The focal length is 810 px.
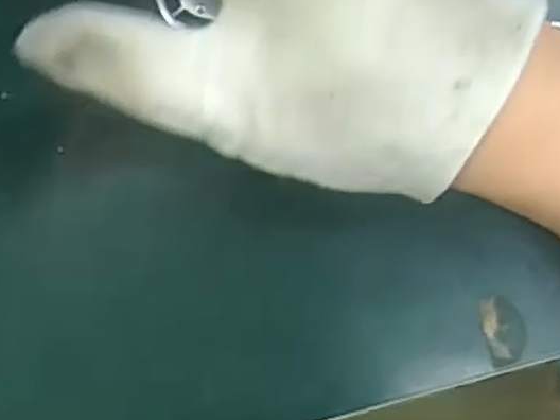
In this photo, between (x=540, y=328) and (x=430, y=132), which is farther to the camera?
(x=540, y=328)

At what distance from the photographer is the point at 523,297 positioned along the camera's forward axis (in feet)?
1.047

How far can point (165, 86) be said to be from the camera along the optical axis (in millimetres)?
206

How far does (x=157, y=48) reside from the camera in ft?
0.671

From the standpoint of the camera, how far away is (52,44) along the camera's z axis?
207mm

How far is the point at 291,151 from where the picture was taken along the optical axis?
0.210 metres

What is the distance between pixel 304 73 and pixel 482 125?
48 millimetres

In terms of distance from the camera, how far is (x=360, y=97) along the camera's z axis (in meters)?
0.200

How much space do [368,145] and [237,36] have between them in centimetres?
4.3

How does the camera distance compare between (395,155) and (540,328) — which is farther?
(540,328)

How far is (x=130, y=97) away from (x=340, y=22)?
0.188ft

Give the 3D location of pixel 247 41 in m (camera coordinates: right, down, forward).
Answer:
(-0.008, -0.041, 0.201)

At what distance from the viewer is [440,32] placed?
19.7 centimetres

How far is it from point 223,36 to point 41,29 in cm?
4.6

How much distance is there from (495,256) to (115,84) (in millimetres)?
176

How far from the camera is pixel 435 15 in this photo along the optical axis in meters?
0.197

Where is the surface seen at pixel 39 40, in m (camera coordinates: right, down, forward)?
(-0.060, -0.043, 0.209)

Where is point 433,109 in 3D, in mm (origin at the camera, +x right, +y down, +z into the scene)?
(39, -25, 203)

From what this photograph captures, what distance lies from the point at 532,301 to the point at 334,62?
0.167 m

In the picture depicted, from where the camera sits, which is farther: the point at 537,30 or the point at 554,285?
the point at 554,285

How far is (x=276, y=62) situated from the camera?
19.9 centimetres
